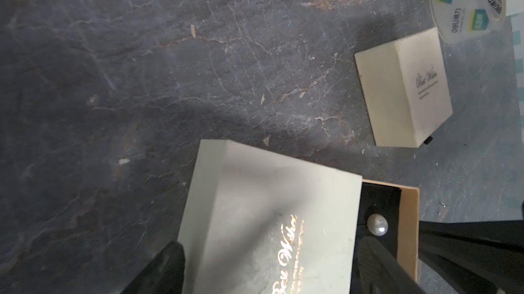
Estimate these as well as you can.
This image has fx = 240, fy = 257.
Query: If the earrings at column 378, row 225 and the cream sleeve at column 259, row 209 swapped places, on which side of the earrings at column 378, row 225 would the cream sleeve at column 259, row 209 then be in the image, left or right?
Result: right
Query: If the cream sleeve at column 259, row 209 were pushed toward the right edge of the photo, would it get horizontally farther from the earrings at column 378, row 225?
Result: no
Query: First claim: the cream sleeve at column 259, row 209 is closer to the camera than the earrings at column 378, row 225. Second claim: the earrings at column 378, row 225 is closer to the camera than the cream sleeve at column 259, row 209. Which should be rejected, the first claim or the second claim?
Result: the second claim
